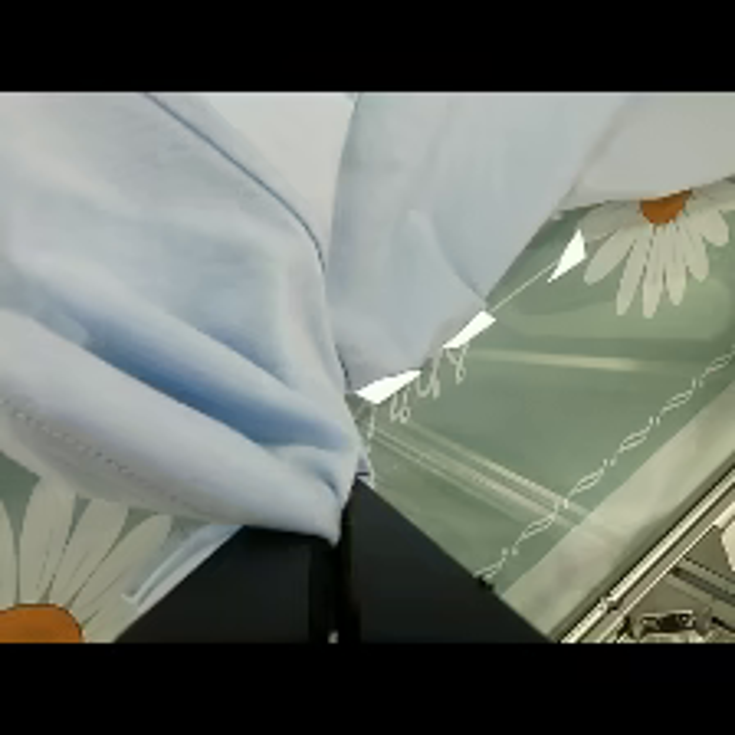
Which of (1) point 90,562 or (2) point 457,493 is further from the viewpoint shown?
(2) point 457,493

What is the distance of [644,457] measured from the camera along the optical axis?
15.69 inches

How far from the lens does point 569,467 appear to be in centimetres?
36.6

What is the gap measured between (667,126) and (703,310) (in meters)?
0.109

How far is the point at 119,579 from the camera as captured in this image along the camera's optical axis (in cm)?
24.9

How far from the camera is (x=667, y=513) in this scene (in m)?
0.426

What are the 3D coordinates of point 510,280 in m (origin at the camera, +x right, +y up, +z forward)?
(0.066, 0.039, 0.311)

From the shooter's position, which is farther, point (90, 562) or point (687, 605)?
point (687, 605)

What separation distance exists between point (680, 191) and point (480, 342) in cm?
12.9

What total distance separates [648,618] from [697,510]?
0.222 feet

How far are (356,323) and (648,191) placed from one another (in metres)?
0.153

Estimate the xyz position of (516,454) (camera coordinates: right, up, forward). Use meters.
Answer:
(0.076, -0.032, 0.343)

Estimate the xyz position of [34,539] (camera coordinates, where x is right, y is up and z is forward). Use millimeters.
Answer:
(-90, -47, 230)

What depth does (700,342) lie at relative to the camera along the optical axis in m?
0.399

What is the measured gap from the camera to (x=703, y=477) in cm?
43.7

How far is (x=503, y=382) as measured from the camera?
32.5 cm

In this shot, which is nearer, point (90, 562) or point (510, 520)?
point (90, 562)

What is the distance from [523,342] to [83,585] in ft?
0.630

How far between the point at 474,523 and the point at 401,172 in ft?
0.513

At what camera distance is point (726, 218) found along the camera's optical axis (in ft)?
1.252

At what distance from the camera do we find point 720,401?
425mm
